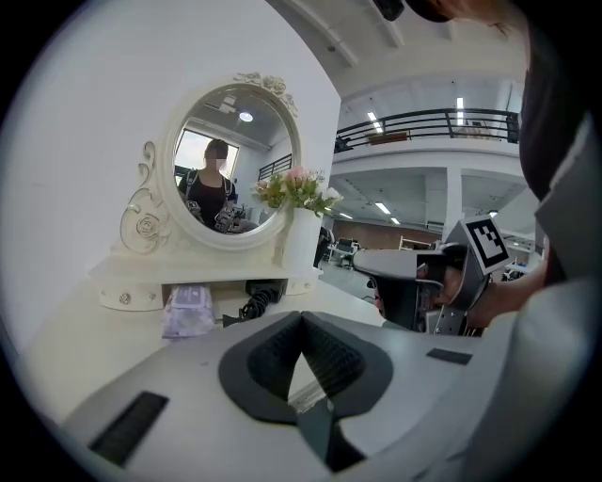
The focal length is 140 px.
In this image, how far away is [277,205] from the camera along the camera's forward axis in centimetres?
58.7

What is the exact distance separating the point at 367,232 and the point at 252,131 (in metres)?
5.506

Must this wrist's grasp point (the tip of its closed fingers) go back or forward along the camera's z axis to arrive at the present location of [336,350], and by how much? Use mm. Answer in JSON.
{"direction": "back", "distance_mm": 44}

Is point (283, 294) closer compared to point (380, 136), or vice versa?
point (283, 294)

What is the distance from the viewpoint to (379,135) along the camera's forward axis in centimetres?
239.6

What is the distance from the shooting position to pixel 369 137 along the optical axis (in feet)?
8.565

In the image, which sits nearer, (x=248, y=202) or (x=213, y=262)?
(x=213, y=262)

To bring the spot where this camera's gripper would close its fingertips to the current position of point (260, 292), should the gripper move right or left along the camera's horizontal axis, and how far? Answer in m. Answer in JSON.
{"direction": "left", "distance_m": 0.118}

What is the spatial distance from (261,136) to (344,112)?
4.703m

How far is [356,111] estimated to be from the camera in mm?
3180

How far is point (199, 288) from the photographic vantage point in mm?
285

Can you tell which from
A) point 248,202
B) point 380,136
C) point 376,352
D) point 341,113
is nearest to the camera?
point 376,352

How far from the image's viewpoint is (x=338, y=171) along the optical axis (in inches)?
113.42

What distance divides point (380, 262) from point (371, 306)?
0.490 m

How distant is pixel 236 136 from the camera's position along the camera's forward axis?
1.333 ft

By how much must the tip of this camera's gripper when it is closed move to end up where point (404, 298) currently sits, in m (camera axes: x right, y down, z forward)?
(0.108, 0.014, 0.018)

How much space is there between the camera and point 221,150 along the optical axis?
0.386 meters

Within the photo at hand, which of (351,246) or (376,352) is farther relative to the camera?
(351,246)

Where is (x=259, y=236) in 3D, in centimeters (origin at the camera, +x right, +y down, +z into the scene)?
(-14.6, -0.4, 49.8)

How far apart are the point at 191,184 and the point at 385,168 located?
277.6cm

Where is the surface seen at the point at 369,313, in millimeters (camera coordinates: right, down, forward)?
(253, 278, 451)

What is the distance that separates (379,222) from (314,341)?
5.644m

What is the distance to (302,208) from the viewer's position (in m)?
0.497

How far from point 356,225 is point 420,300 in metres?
5.855

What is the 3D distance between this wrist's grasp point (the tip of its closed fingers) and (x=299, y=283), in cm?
42.5

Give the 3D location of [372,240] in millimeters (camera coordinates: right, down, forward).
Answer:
(2737, 102, 4957)

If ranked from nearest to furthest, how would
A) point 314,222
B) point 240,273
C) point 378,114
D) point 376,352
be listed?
point 376,352 → point 240,273 → point 314,222 → point 378,114
